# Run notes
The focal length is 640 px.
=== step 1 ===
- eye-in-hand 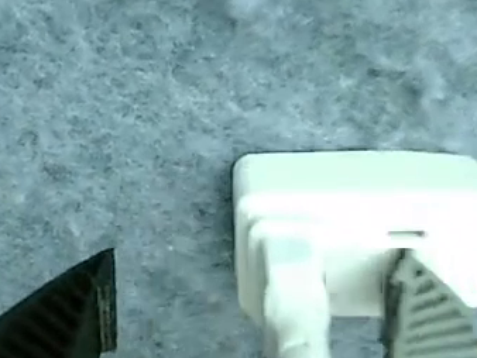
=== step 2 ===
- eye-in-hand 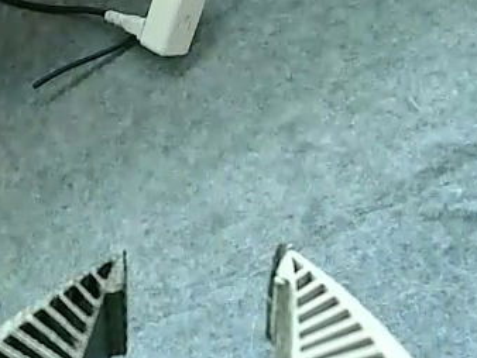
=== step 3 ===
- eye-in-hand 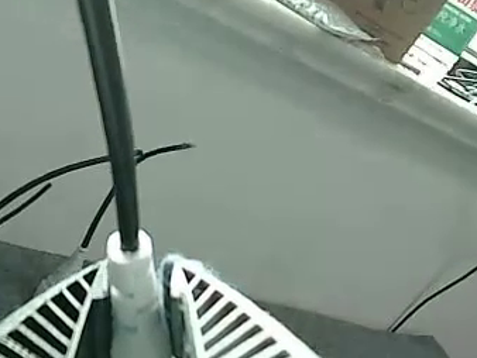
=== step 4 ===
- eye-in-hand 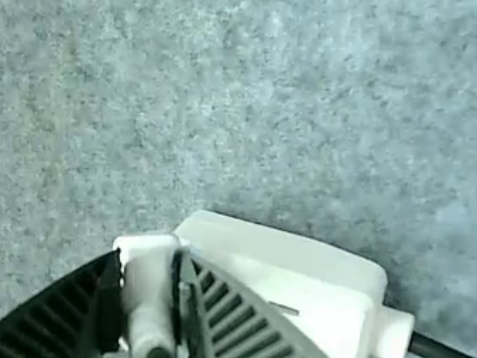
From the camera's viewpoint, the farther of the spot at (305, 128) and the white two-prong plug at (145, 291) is the spot at (305, 128).
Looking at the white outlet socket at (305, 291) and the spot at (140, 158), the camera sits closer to the white outlet socket at (305, 291).
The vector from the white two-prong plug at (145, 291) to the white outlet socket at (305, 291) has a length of 0.034 m.
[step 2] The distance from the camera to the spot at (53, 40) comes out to 0.449 m.
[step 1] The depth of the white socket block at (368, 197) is 0.136 m.
